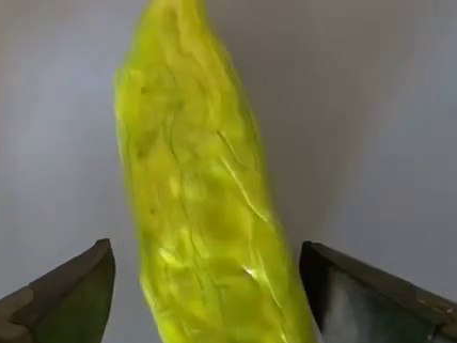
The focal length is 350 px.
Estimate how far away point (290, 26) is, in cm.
13.4
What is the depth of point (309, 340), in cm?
9.1
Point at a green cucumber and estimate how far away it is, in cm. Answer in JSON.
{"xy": [202, 215], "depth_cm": 9.3}
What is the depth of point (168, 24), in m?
0.101
